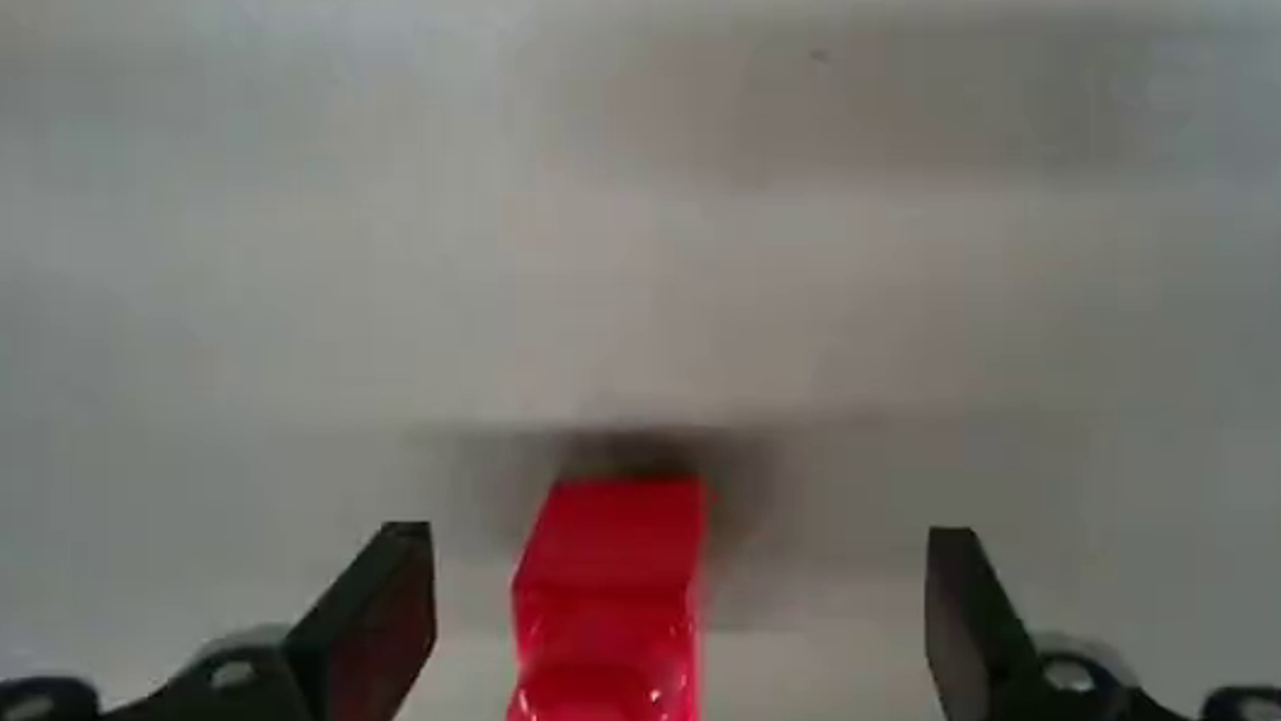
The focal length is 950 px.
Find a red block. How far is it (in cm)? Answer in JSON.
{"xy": [602, 705], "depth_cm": 13.8}
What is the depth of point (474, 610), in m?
0.196
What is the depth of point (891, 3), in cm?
16.6
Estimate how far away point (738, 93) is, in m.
0.170
